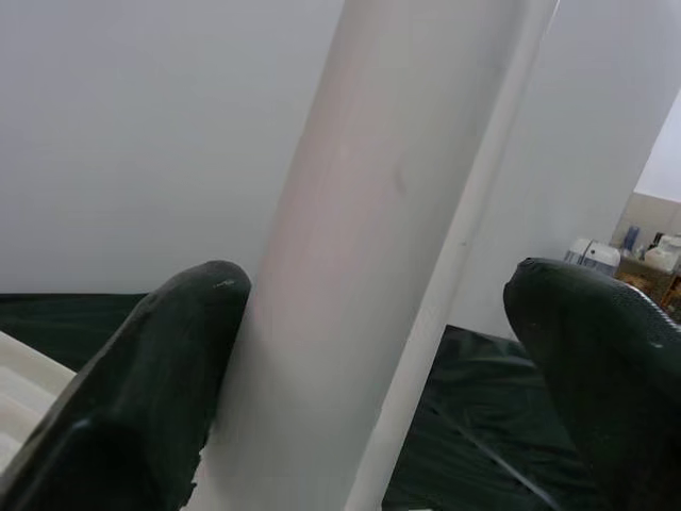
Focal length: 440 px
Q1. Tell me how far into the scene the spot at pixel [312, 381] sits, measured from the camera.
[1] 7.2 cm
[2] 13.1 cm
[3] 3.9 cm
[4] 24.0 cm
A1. 1

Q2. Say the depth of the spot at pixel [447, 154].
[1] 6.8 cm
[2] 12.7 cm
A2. 1

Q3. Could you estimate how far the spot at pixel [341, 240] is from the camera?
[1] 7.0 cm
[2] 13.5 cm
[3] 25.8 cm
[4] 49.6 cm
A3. 1

